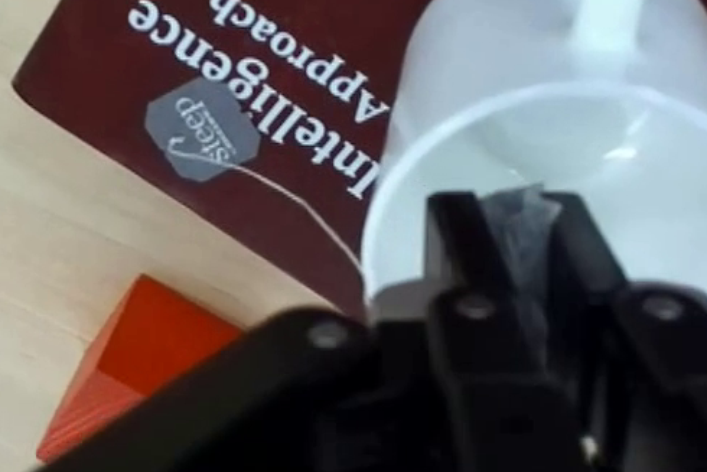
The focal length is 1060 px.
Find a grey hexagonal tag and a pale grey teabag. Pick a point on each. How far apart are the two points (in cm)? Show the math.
Grey hexagonal tag: pixel (201, 130), depth ≈ 29.4 cm
Pale grey teabag: pixel (527, 247), depth ≈ 16.4 cm
Difference across the image ≈ 6.8 cm
Depth difference = 29.4 − 16.4 = 13.0 cm
Distance = √(difference across the image² + depth difference²) = √(6.8² + 13.0²) = 14.7 cm
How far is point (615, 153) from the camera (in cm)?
26.1
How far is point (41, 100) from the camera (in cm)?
29.6
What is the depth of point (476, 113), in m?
0.182
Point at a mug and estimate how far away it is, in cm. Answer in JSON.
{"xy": [688, 197], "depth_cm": 23.2}
